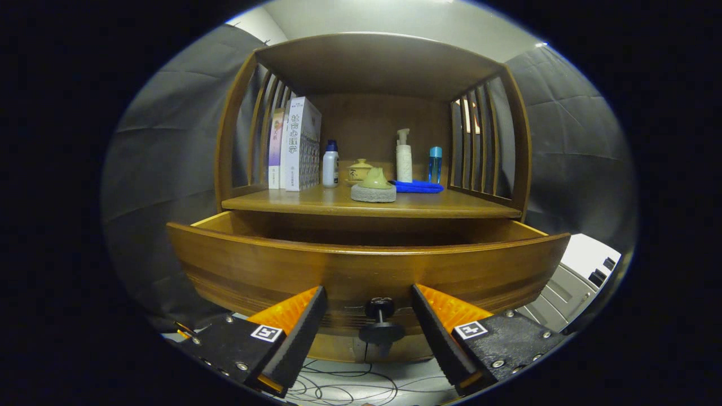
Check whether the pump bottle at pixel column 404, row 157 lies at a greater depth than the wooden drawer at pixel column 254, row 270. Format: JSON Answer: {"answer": true}
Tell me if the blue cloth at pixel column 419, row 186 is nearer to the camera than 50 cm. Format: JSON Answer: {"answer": true}
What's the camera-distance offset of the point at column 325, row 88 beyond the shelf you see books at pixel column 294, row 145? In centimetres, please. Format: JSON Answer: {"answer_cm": 10.2}
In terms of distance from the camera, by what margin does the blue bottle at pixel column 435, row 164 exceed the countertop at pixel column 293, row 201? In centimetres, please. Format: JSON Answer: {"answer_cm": 20.6}
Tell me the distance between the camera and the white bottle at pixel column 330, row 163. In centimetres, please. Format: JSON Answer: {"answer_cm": 42.8}
